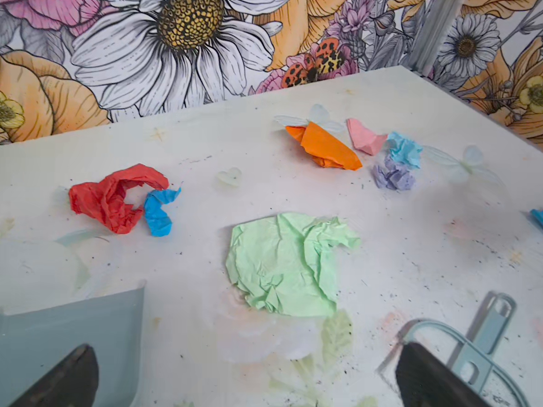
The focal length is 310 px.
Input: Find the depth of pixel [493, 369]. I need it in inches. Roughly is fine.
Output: 12
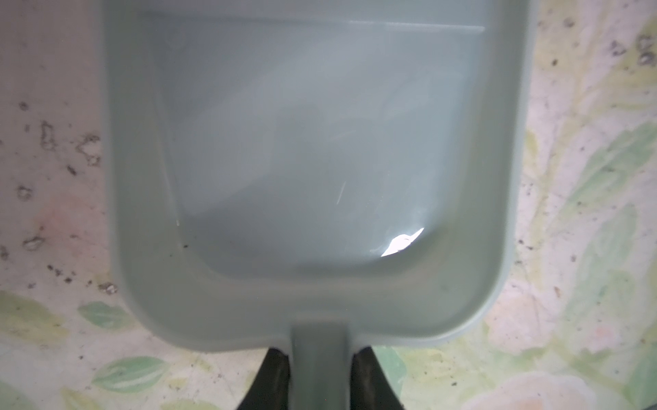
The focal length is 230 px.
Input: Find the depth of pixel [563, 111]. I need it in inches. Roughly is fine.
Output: 4
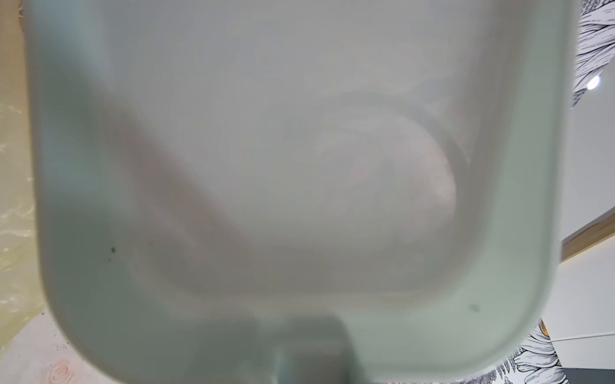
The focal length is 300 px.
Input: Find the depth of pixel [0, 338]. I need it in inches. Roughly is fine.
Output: 5
